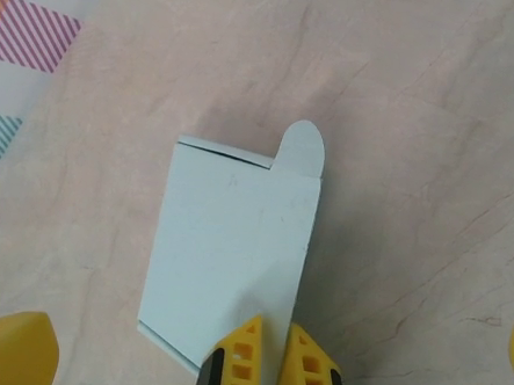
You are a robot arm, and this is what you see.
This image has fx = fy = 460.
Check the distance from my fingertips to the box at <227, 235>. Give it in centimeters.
about 20.9 cm
